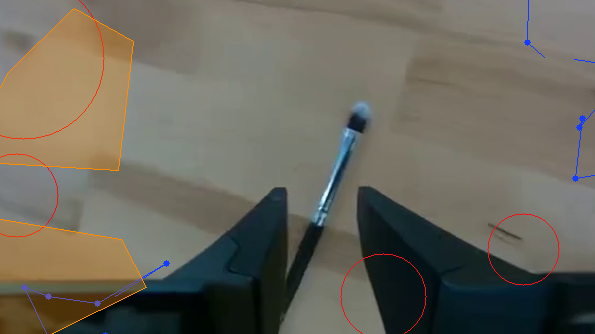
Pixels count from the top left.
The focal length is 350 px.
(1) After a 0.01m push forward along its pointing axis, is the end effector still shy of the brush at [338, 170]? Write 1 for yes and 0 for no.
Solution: 1
